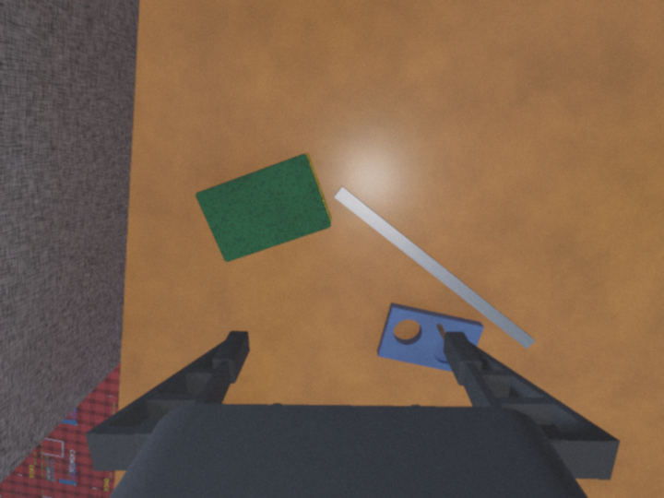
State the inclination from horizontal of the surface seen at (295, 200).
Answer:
0 degrees
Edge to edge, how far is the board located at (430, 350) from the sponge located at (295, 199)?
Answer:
0.101m
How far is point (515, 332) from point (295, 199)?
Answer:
0.250m
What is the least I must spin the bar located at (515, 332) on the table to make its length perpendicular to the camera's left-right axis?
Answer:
57 degrees
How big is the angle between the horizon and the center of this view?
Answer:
74 degrees
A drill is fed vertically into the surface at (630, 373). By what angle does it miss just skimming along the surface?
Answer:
90 degrees
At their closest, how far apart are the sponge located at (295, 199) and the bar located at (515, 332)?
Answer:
0.009m
